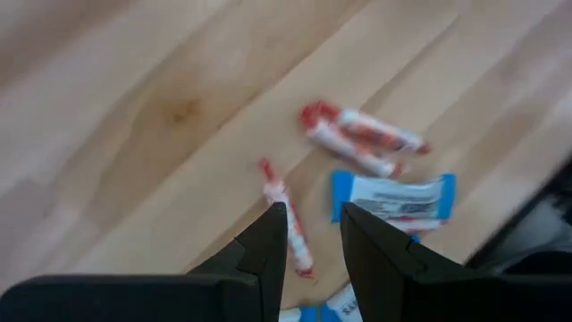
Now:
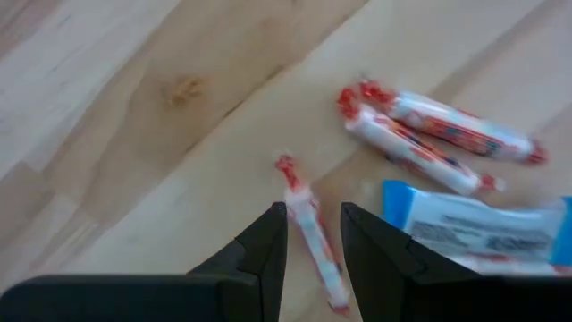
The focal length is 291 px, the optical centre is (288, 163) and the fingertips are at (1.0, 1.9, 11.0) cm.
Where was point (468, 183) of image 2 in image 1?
[387, 169]
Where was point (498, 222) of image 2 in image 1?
[406, 193]
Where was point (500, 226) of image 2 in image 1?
[408, 196]
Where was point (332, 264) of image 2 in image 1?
[301, 237]
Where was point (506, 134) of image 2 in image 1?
[408, 135]
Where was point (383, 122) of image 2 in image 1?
[333, 130]
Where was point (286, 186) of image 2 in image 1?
[265, 180]
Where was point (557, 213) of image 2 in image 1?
[439, 184]
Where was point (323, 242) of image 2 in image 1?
[294, 221]
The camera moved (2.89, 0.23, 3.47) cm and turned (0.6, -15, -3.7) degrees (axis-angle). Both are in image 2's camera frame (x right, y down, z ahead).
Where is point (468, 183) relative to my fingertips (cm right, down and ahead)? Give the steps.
Same point in image 1: (387, 169)
Lens distortion: small, but there's too little parallax to triangulate reliably
Depth ≈ 12.1 cm
Right of the camera = (x − centre x) × depth ÷ focal length = (468 − 288) × 12.1 ÷ 291 = 7.5 cm
Down from the camera = (y − centre y) × depth ÷ focal length = (183 − 163) × 12.1 ÷ 291 = 0.8 cm
Offset = (right, down, depth) − fingertips = (7.5, 0.8, 12.1) − (1.0, 1.9, 11.0) = (6.5, -1.1, 1.1) cm
Would the fingertips close on that exact spot? no
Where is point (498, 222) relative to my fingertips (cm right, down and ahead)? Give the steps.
Same point in image 1: (406, 193)
Lens distortion: small
Corrected for the turn = (406, 193) rotated by (-0.6, 15, 3.7) degrees = (505, 213)
Disparity in y = 213 − 222 = -9 px, too small to triangulate
Depth ≈ 12.5 cm
Right of the camera ≈ 9.2 cm
Down from the camera ≈ 2.6 cm
Offset = (right, down, depth) − fingertips = (9.2, 2.6, 12.5) − (1.0, 1.9, 11.0) = (8.2, 0.7, 1.5) cm
Would the fingertips close on that exact spot? no
